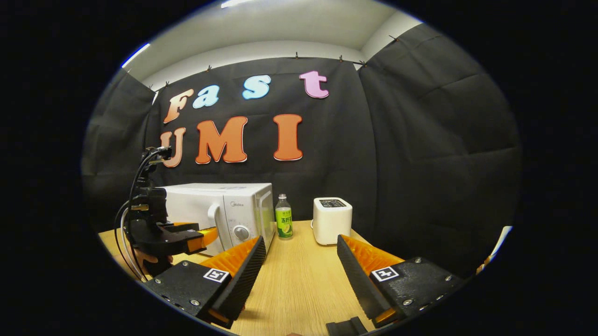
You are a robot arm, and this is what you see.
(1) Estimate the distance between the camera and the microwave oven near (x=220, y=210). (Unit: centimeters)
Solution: Around 33.6 cm.
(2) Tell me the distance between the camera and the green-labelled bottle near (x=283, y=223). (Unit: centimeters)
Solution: Around 54.1 cm.
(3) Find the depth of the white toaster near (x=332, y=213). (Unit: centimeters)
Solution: Around 45.0 cm.
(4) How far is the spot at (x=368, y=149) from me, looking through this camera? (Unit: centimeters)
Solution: Around 81.1 cm.
